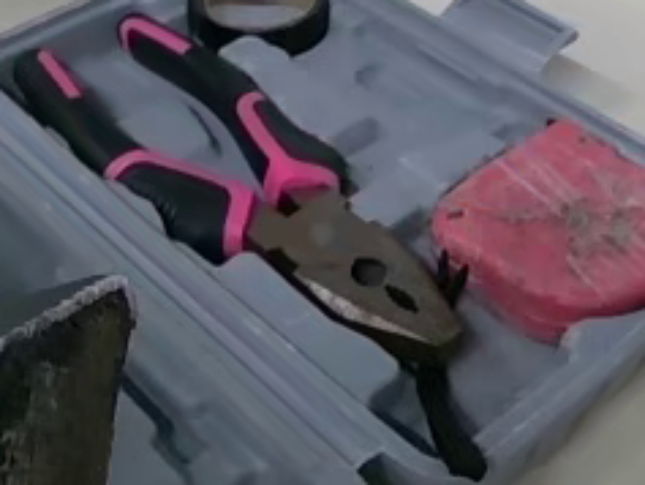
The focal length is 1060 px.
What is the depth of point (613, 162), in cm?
27.3
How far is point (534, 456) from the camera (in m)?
0.223
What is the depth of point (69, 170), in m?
0.269
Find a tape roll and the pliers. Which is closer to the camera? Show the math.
Tape roll: at (270, 1), depth ≈ 33.0 cm
Pliers: at (336, 257), depth ≈ 25.1 cm
Compare the depths: 25.1 < 33.0
Closer: pliers
